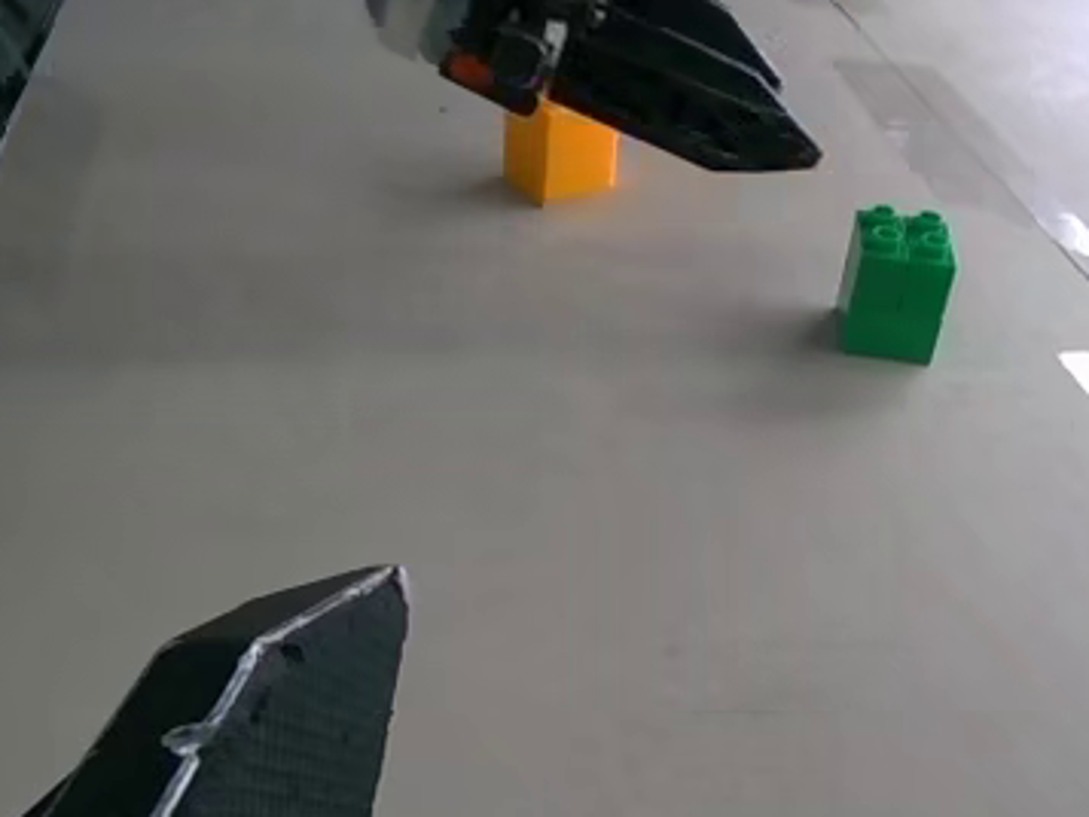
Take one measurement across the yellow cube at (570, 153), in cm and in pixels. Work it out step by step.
Actual size ≈ 4.2 cm
Endpoints: (504, 153), (617, 153)
Size in pixels = 617 - 504 = 113 px
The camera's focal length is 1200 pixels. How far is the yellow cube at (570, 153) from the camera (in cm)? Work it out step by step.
Distance = focal length * actual size / size in pixels = 1200 * 4.2 / 113 = 44.6 cm
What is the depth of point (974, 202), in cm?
48.6
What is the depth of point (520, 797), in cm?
24.2
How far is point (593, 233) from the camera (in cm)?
42.7
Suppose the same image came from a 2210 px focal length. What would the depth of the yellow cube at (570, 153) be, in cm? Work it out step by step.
Distance = focal length * actual size / size in pixels = 2210 * 4.2 / 113 = 82.1 cm
